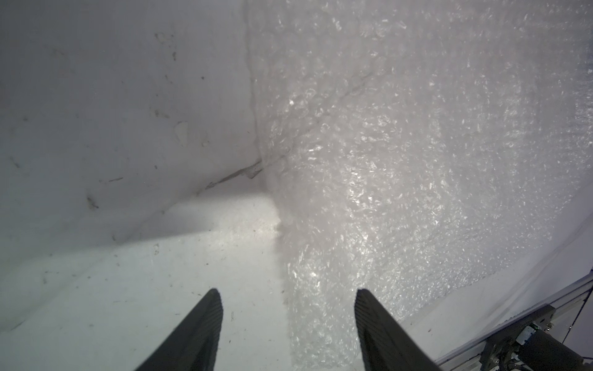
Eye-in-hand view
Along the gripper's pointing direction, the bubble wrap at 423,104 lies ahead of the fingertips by 9.3 centimetres.
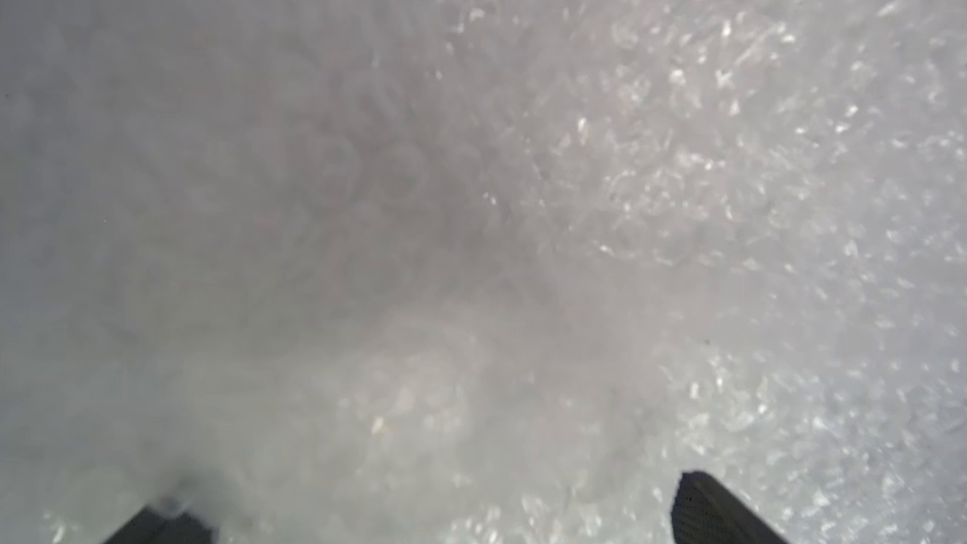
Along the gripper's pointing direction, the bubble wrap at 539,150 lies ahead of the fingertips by 2.7 centimetres.
